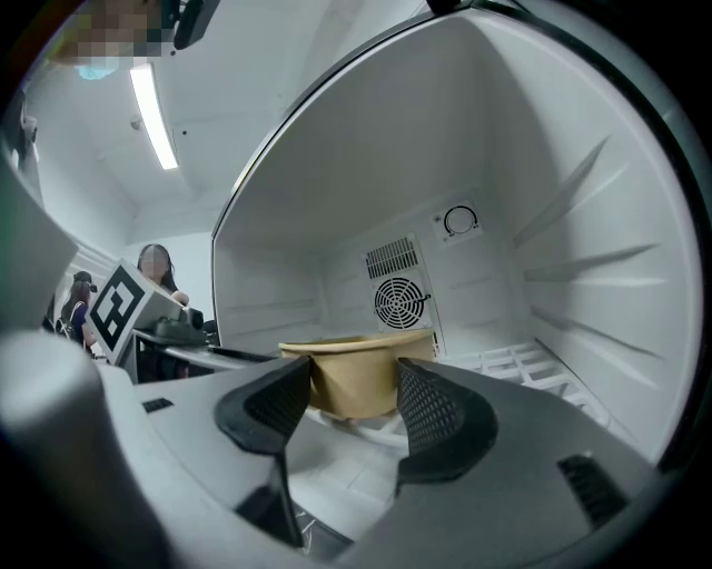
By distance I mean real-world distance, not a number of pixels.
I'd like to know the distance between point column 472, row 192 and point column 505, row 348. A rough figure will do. 21 cm.
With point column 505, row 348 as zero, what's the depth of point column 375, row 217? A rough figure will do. 9 cm.
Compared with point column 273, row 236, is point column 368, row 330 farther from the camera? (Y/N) Y.
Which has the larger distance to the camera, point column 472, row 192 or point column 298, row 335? Point column 298, row 335.
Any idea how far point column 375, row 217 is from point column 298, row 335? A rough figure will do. 25 cm.
